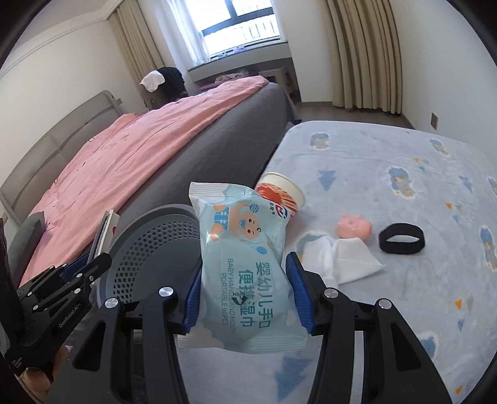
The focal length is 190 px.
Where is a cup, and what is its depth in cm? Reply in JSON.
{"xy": [275, 187], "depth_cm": 24.0}
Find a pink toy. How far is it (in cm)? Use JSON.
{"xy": [351, 226], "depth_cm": 21.1}
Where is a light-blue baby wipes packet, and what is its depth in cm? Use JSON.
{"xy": [247, 313], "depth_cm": 8.7}
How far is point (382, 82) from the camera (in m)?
1.096
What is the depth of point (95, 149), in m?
1.335
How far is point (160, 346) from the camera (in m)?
0.045
